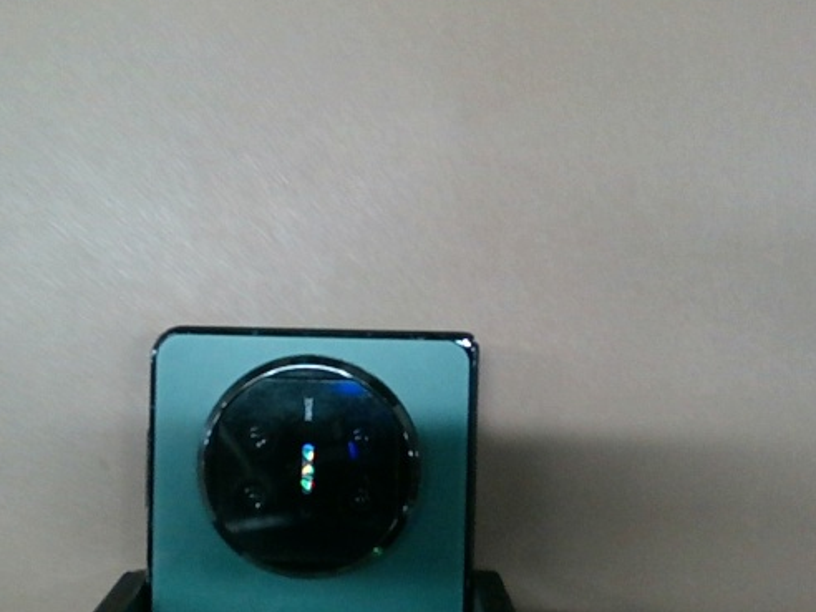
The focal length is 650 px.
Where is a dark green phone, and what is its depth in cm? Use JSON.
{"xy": [307, 528], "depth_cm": 13.2}
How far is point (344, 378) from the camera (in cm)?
13.2
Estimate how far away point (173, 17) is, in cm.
15.1
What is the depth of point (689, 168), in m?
0.15
